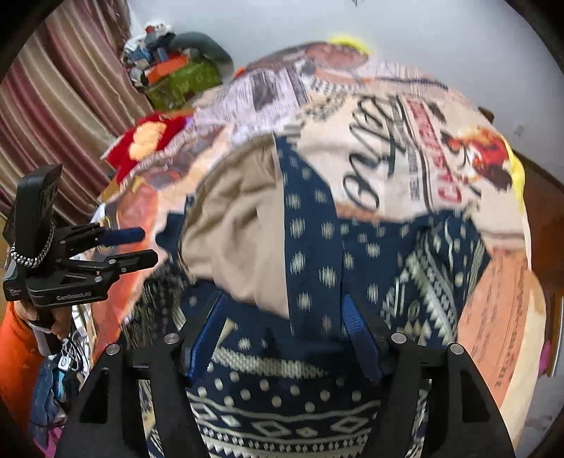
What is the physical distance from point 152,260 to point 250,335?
0.121 m

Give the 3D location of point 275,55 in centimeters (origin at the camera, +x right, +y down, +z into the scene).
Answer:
(-3.1, -60.2, 52.4)

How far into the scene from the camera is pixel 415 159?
240mm

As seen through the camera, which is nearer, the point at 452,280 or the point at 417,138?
the point at 452,280

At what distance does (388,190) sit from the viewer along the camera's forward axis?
0.255m

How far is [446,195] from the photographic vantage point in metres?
0.217

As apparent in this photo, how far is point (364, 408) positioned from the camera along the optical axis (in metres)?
0.120

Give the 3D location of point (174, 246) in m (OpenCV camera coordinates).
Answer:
(-0.175, 0.014, 0.314)

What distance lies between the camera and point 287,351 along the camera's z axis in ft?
0.565

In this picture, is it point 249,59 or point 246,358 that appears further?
point 249,59

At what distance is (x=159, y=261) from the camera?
1.073 ft

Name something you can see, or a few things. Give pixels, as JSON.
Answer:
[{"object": "navy patterned garment", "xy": [314, 243]}]

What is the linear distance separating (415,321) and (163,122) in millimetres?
762

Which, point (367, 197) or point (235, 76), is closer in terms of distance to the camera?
point (367, 197)

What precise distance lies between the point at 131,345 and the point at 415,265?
0.365m

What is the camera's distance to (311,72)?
0.442 meters

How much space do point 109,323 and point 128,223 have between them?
210 millimetres

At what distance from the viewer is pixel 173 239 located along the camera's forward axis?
320 millimetres
